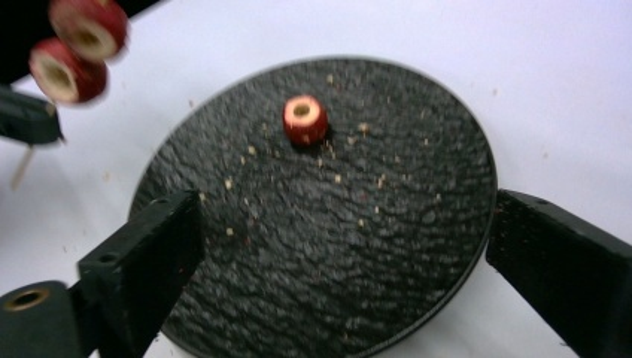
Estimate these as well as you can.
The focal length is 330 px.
Tell me the distance between point (227, 316) and point (380, 225). Measure in inches. Digits only. Answer: 3.4
If I'm looking through this camera, how far away is point (158, 139) (inches)? Digits only. Answer: 10.7
How far is point (84, 33) from where the picture was taken (inches)? Digits only. Answer: 5.5
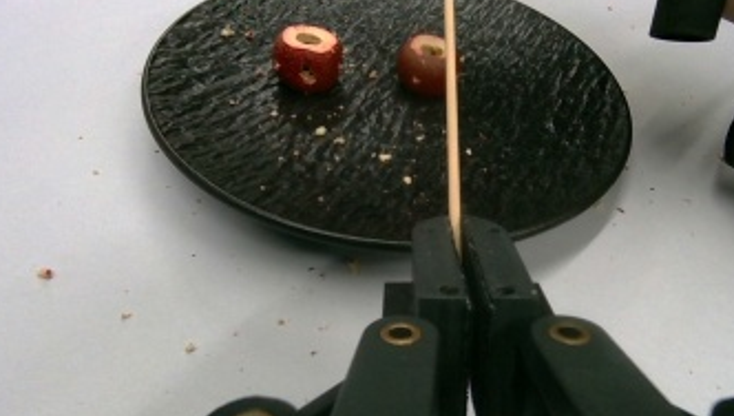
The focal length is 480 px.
Tell me the distance between point (219, 348) and point (67, 264). Measure in inches. Digits only. Answer: 2.4
If I'm looking through this camera, how far away is point (105, 406) (inches)? Digits only. Answer: 5.2
How far is point (67, 264) from where the picture was taken (inches)? Digits only. Answer: 6.4
